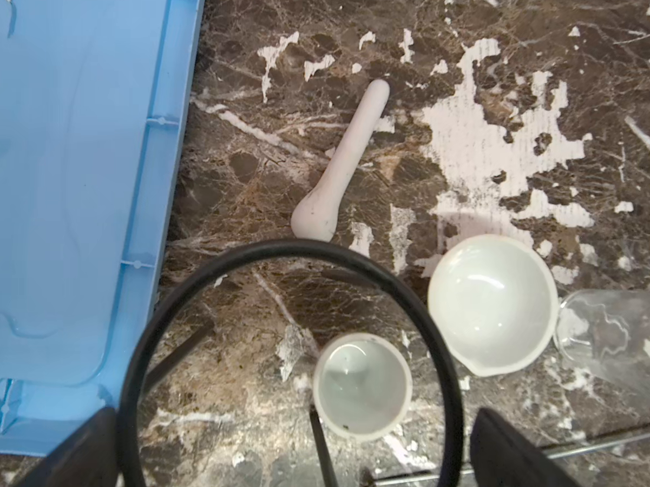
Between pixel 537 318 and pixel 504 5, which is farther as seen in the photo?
pixel 504 5

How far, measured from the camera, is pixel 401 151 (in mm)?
217

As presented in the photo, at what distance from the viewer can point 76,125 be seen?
190 mm

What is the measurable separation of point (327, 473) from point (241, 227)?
133mm

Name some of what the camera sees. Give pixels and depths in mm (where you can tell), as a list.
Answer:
- white pestle (342, 161): 197 mm
- thin rod (629, 437): 224 mm
- white cup (363, 385): 178 mm
- white shallow dish (491, 304): 202 mm
- black wire ring stand (293, 247)

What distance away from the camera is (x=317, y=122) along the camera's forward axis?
0.212 metres

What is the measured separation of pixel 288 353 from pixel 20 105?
0.200 metres

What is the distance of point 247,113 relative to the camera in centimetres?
20.8

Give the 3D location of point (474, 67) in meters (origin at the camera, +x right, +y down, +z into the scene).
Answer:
(0.089, -0.100, 0.224)

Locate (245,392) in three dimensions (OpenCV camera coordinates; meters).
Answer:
(-0.045, 0.076, 0.201)

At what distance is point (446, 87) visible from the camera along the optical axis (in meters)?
0.221

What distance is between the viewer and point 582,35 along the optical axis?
0.232 m

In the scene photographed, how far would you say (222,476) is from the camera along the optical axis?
19.8 cm

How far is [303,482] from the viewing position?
202 mm

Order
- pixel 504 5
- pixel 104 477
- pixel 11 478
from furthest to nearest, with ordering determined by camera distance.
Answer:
pixel 504 5 → pixel 11 478 → pixel 104 477

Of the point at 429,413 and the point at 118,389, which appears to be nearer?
the point at 118,389

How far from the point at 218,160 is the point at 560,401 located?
0.230m

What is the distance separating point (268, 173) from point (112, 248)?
3.70 inches
